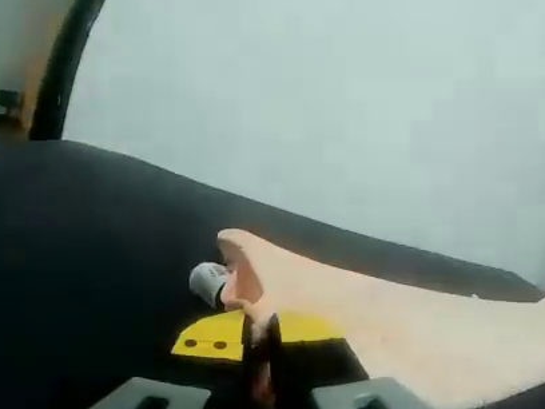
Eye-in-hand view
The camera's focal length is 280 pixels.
dist the pale wall @ (x=394, y=51) to the surface at (x=460, y=234):
43.2 cm.
distance camera to the surface at (x=155, y=28):
45.9 cm.
the pale peach towel @ (x=421, y=325) camera distance:
18.7 cm.
